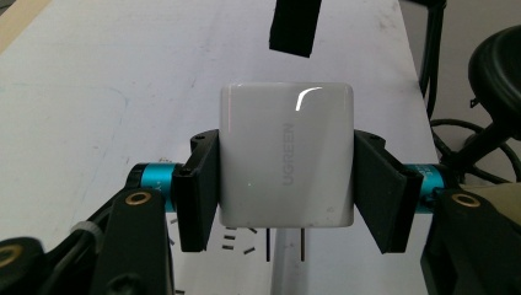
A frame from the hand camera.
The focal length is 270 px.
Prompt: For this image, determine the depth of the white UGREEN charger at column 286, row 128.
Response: around 8.1 centimetres

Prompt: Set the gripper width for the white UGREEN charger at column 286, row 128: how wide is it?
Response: around 4.1 centimetres

